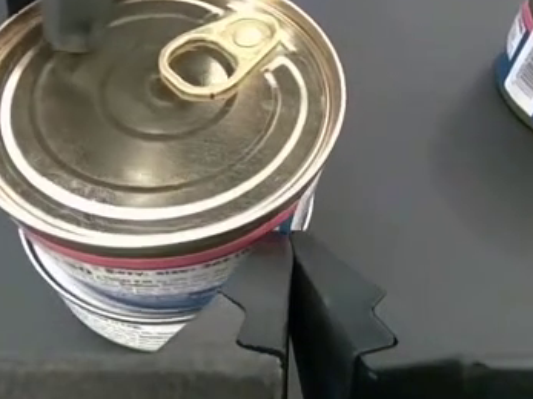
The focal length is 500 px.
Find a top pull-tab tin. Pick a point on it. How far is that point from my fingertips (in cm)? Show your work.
Where the fingertips would meet: at (289, 259), depth ≈ 11.0 cm
Top pull-tab tin: at (241, 36), depth ≈ 12.3 cm
Forward = object depth − fingertip depth = 12.3 − 11.0 = 1.3 cm
Right of the fingertips ≈ -1.1 cm
Down from the fingertips ≈ -5.3 cm
Distance = √(forward² + right² + down²) = √(1.3² + (-1.1)² + (-5.3)²) = 5.6 cm
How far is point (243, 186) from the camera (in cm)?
10.2
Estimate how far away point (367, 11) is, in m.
0.25
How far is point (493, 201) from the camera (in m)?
0.18
